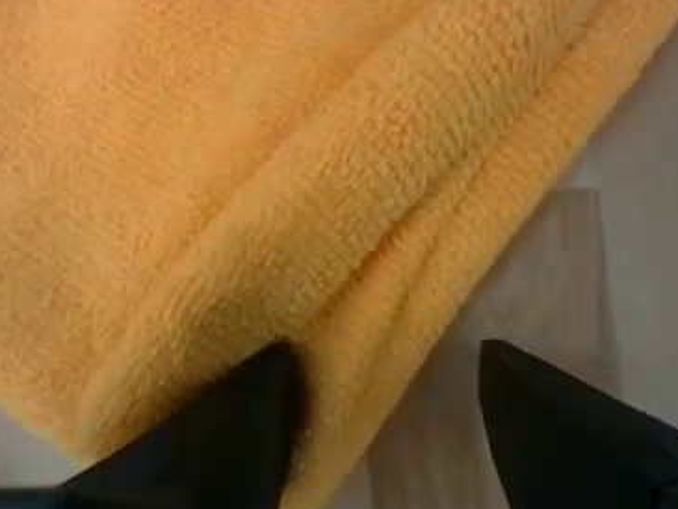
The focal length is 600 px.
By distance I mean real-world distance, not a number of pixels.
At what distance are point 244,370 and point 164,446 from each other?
2.7cm

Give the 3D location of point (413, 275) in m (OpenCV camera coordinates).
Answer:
(0.013, 0.004, 0.108)

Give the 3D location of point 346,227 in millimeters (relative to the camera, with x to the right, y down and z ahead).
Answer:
(1, -5, 106)

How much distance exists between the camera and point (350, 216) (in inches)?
4.18

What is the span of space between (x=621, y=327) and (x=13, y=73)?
12.8 centimetres

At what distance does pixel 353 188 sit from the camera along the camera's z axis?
0.105 meters

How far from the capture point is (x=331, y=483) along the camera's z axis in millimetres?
107

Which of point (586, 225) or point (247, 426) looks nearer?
point (247, 426)

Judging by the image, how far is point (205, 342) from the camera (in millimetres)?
107

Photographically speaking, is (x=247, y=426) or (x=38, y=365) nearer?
(x=247, y=426)

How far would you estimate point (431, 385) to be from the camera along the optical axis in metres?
0.111

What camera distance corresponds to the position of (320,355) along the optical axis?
10.8 cm

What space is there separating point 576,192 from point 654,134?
1.7 centimetres

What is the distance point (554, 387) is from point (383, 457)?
0.040m

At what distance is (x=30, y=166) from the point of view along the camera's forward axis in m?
0.119

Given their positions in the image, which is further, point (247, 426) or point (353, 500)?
point (353, 500)

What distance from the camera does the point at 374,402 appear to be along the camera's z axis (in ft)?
0.353

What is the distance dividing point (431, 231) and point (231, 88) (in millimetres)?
49

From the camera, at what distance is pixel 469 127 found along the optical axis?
0.107 m

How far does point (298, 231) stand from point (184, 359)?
31 millimetres

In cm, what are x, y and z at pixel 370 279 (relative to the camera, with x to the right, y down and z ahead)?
(0.6, 0.5, 10.9)
